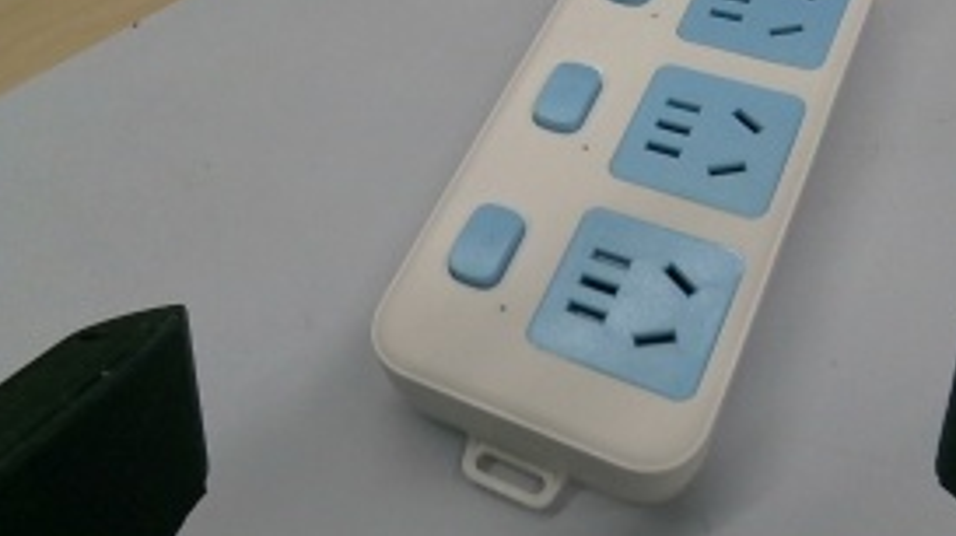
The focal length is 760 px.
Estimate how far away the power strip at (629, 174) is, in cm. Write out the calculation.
Real span ≈ 7.0 cm
Edge pixels: (487, 122), (783, 231)
Span in the image = sqrt((783 - 487)^2 + (231 - 122)^2) = 315 px
Distance = focal length * real span / span in the image = 760 * 7.0 / 315 = 16.9 cm
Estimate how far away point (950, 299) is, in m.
0.17
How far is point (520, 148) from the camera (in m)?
0.17
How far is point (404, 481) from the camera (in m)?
0.17
